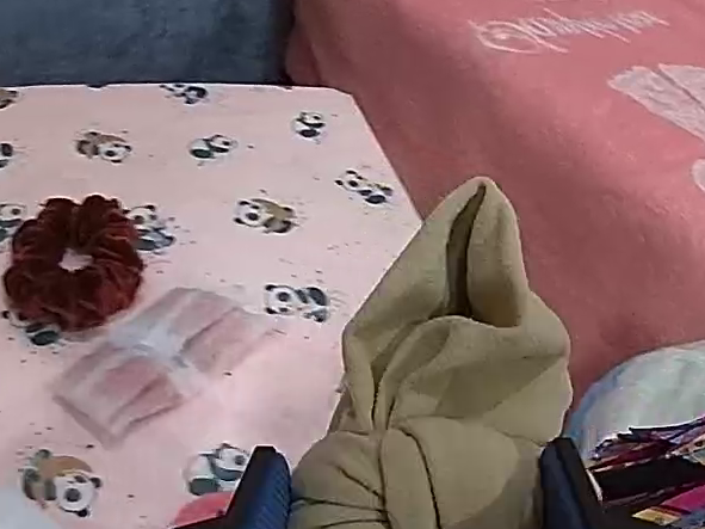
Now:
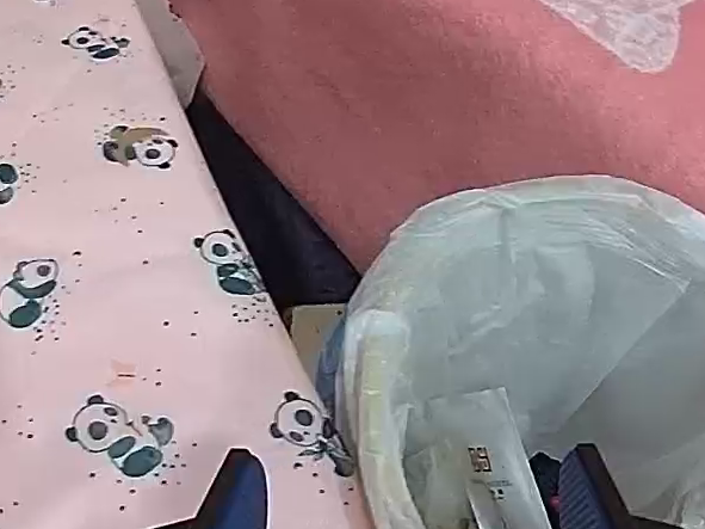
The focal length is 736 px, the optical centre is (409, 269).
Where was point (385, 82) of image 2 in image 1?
[573, 243]
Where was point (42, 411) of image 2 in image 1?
hidden
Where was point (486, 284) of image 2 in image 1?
[660, 417]
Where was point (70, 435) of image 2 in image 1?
hidden
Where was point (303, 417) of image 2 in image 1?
hidden
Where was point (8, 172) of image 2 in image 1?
[319, 295]
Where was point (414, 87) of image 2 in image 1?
[598, 251]
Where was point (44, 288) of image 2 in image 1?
hidden
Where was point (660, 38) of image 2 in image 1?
out of view
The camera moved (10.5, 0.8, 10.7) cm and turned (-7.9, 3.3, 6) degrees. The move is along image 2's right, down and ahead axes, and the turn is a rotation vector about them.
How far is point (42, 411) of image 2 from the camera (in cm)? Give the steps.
Same point in image 1: hidden, so can't triangulate
Estimated depth ≈ 23.1 cm
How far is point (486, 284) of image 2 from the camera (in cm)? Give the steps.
Same point in image 1: (660, 417)
Lens distortion: too large to triangulate
Estimated depth ≈ 36.3 cm
